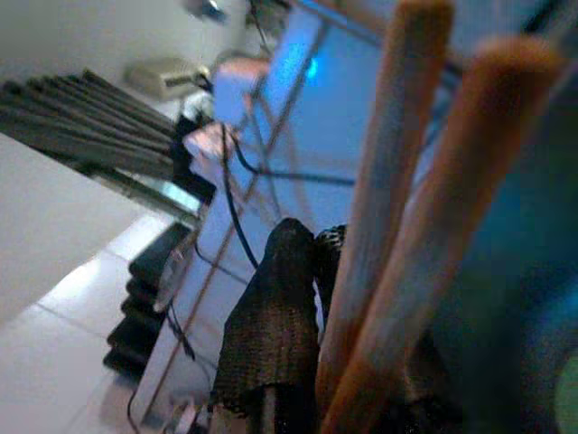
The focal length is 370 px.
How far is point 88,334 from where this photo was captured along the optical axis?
3.019 ft

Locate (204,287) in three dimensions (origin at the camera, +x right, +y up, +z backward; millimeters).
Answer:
(-141, -123, -594)

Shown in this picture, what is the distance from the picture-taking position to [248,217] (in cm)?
52.5

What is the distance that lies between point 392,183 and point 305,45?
378mm

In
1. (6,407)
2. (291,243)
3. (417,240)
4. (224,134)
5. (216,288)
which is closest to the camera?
(417,240)

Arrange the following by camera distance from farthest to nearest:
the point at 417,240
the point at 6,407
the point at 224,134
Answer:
the point at 6,407 → the point at 224,134 → the point at 417,240

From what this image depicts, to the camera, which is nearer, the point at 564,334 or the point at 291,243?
the point at 291,243

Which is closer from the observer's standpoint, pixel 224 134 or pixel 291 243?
pixel 291 243

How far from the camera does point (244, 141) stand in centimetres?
45.3

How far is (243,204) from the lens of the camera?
1.582 feet

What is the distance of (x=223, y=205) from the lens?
502mm

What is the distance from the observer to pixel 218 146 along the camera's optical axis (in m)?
0.492

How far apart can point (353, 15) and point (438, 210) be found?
356 millimetres

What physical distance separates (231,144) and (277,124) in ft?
0.242

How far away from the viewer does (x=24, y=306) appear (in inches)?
35.78

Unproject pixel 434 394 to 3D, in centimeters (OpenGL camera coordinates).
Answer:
(2.5, -3.1, -6.2)

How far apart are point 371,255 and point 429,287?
0.037ft

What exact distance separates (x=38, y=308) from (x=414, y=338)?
1.107 meters

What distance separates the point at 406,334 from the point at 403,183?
0.026m

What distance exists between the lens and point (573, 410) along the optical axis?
0.313 metres

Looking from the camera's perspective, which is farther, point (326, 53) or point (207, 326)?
point (207, 326)

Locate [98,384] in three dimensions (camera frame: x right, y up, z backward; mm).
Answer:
(-453, -408, -847)

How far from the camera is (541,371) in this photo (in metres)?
0.351
